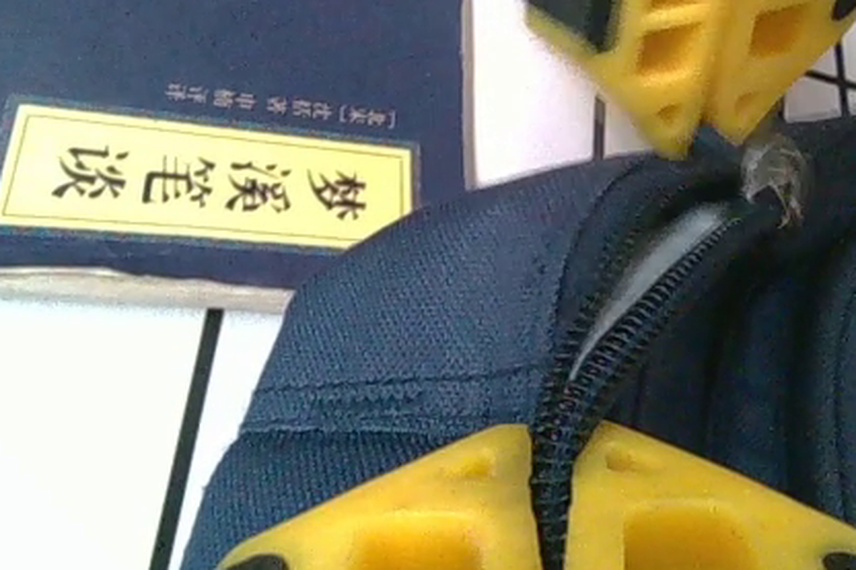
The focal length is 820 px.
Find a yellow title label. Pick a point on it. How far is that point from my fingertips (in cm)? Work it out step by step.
Where the fingertips would meet: at (546, 469), depth ≈ 9.3 cm
Yellow title label: at (83, 171), depth ≈ 18.5 cm
Ahead = object depth - fingertip depth = 18.5 - 9.3 = 9.2 cm
Right of the fingertips ≈ -10.4 cm
Down from the fingertips ≈ -3.4 cm
Distance = √(ahead² + right² + down²) = √(9.2² + (-10.4)² + (-3.4)²) = 14.3 cm
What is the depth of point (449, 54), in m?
0.237
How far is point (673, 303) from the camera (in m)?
0.102
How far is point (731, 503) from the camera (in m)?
0.070
